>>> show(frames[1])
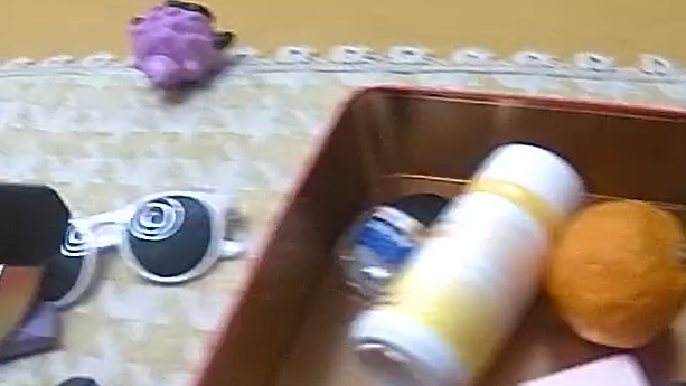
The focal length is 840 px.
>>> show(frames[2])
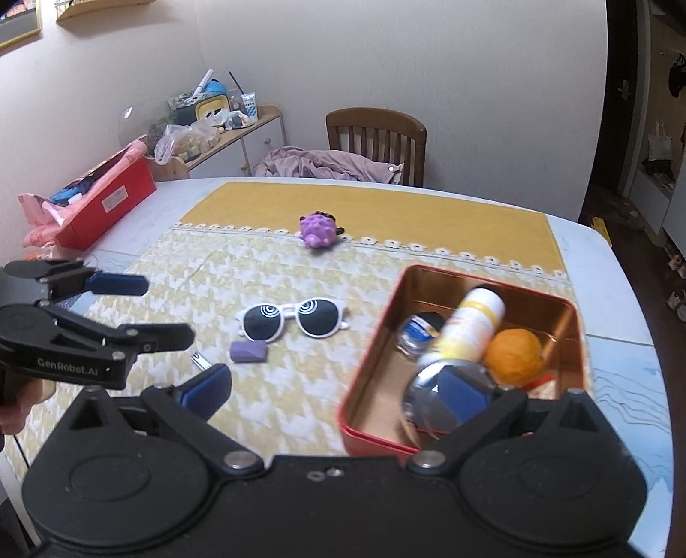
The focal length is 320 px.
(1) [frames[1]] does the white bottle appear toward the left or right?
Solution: right
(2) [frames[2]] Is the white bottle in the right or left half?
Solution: right
